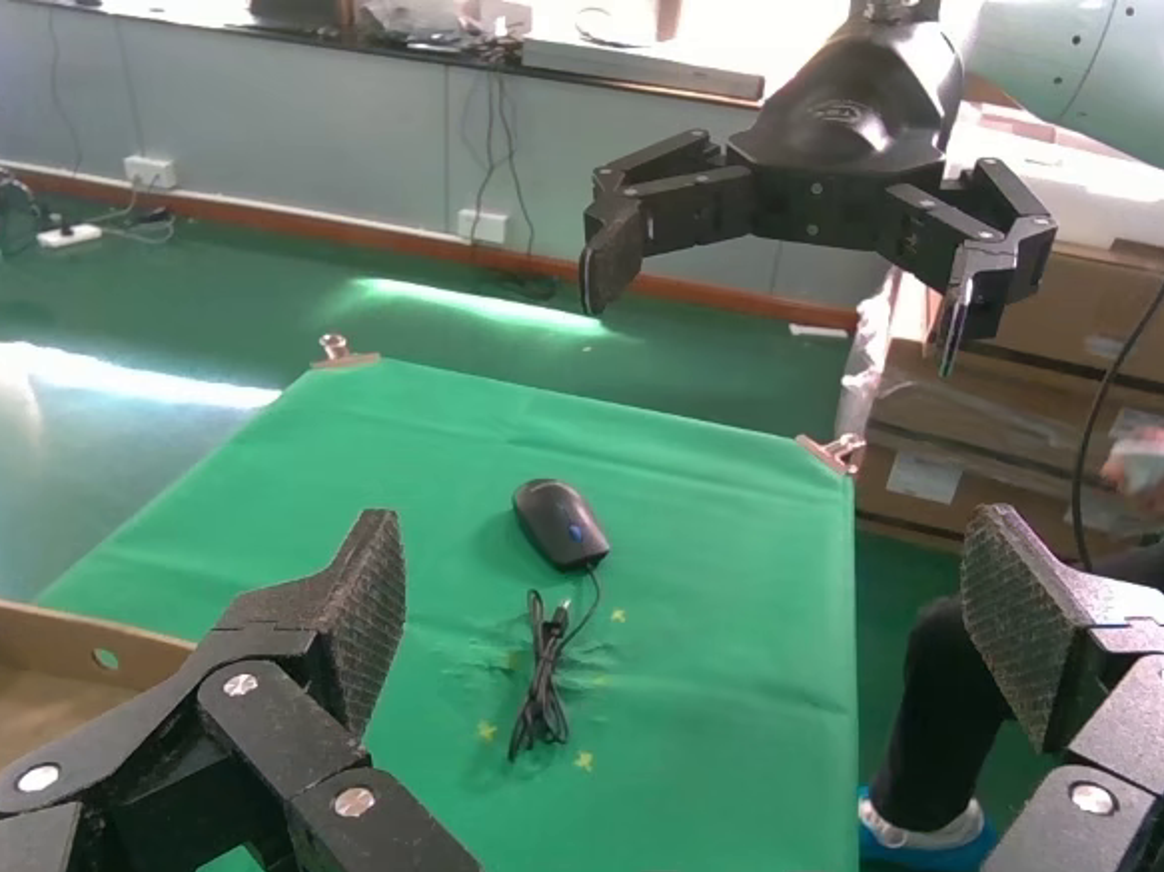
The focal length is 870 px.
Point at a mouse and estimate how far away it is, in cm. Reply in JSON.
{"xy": [562, 525], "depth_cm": 72.5}
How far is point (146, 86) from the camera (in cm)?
325.5
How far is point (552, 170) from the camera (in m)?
3.101
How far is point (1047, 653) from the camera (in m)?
0.125
